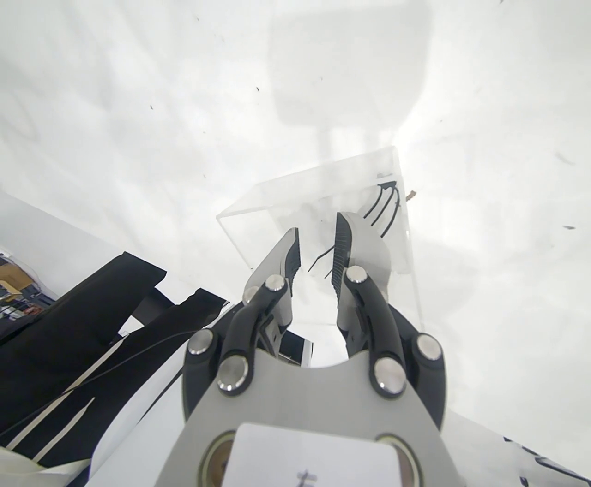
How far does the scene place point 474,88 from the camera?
82 mm

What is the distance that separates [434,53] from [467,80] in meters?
0.02

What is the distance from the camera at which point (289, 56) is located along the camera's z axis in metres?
0.09

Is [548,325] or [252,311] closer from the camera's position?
[252,311]

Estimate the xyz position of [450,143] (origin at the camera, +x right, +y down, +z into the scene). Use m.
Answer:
(0.063, -0.039, 0.094)

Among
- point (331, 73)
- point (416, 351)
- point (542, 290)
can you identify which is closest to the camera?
point (416, 351)

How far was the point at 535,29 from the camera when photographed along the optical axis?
70mm

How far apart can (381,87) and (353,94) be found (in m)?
0.01

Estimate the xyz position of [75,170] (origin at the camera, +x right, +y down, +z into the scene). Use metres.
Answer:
(-0.216, -0.052, 0.187)

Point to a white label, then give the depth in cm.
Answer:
(315, 461), 4.4 cm

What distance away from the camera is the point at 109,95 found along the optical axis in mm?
132

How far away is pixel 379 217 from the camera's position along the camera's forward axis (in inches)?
4.85

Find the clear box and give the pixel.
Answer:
(323, 177)

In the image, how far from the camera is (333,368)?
0.198ft

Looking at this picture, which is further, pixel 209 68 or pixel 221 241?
pixel 221 241

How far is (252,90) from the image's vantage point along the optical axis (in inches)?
4.16

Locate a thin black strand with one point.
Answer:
(323, 254)

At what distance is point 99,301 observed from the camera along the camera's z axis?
56.2cm

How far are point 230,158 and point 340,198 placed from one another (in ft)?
0.25

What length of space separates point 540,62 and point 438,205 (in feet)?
0.20
